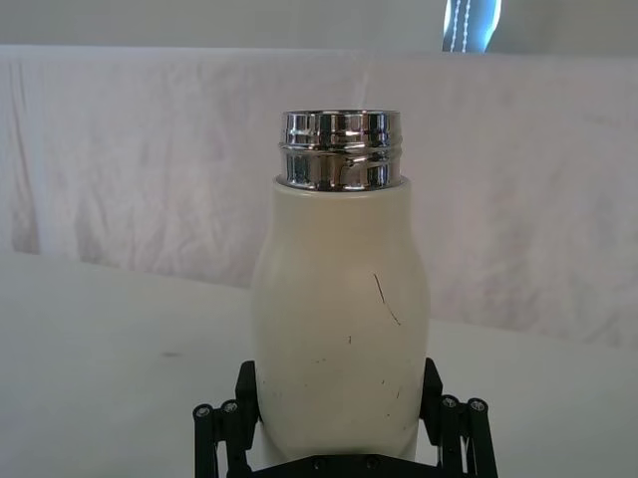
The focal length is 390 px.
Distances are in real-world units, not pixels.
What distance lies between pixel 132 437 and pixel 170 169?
40.1cm

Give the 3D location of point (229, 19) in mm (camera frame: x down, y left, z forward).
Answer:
(-442, 180, 762)

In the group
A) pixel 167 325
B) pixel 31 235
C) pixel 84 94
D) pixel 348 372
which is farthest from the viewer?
pixel 31 235

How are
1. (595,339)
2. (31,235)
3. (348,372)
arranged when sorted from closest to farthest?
(348,372), (595,339), (31,235)

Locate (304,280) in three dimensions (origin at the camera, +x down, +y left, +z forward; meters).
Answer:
(0.011, 0.006, 0.126)

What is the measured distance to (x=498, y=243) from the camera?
502mm

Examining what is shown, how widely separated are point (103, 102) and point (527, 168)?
59.5 cm

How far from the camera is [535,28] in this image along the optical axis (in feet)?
2.115

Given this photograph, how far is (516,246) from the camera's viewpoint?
1.635 ft

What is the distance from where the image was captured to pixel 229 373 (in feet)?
1.173

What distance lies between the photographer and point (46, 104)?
0.603 meters

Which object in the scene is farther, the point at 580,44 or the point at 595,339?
the point at 580,44

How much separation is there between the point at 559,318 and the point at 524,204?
0.160 m

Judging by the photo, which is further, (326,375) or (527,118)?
(527,118)

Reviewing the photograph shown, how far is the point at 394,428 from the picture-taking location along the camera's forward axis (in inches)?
5.68

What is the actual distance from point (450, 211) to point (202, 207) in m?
0.352

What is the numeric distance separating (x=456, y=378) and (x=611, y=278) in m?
0.273

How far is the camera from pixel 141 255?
2.091ft

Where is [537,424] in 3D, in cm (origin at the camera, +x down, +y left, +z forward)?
(14.4, -17.3, 31.2)

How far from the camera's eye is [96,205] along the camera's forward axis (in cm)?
63.1

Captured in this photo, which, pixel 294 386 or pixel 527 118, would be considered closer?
pixel 294 386

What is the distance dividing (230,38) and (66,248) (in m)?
0.502

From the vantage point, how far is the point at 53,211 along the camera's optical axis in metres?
0.657
